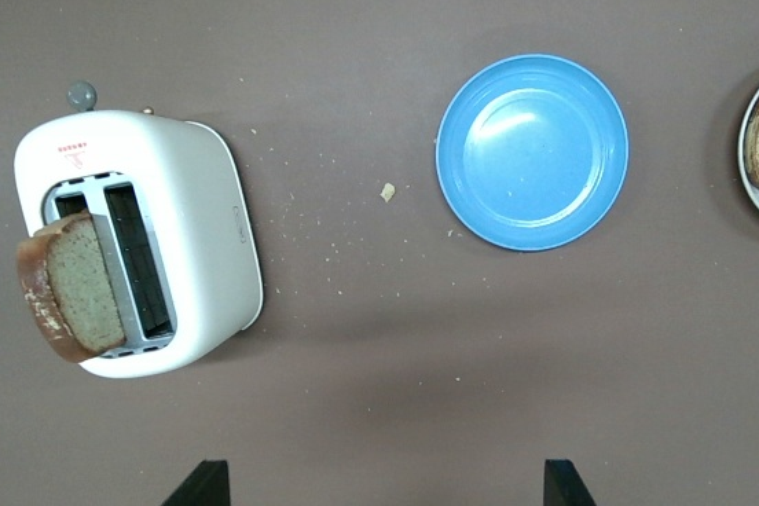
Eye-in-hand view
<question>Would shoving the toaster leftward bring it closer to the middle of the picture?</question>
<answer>no</answer>
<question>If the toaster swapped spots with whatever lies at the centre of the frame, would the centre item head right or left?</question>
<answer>left</answer>
